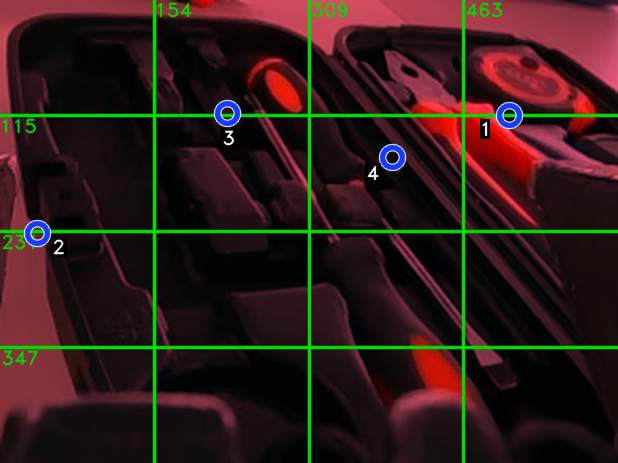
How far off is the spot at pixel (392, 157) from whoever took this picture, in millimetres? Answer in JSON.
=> {"result_mm": 321}
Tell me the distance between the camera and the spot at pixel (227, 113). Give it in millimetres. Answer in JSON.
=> {"result_mm": 325}
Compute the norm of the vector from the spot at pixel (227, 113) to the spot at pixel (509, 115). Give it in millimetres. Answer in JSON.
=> {"result_mm": 140}
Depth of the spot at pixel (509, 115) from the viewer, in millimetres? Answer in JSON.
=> {"result_mm": 391}
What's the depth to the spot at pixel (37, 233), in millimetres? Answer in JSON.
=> {"result_mm": 282}
